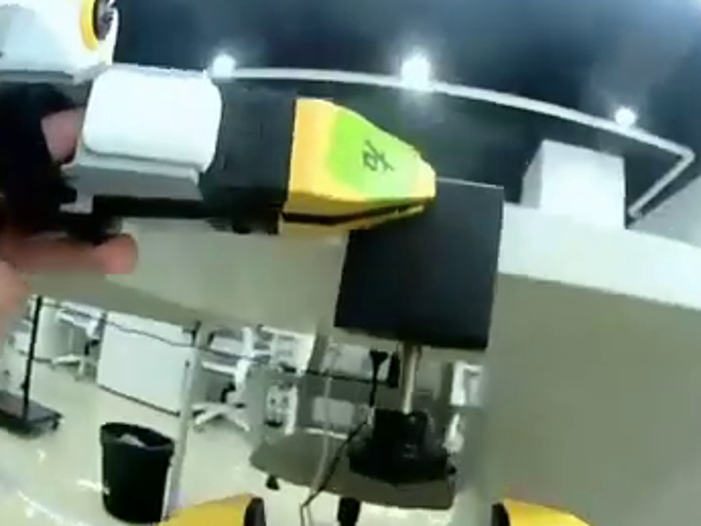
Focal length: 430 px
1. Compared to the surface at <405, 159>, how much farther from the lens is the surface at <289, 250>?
Roughly 4.4 cm farther from the camera.
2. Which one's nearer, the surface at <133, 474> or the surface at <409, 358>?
Should be the surface at <409, 358>.
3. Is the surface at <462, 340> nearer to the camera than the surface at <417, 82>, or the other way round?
Pretty sure it's the surface at <462, 340>.
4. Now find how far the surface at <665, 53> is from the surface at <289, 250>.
Best guess: 314.3 cm.
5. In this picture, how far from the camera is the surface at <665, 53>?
It's 203.8 cm away.
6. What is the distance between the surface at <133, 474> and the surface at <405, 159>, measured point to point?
It comes to 132.1 cm.
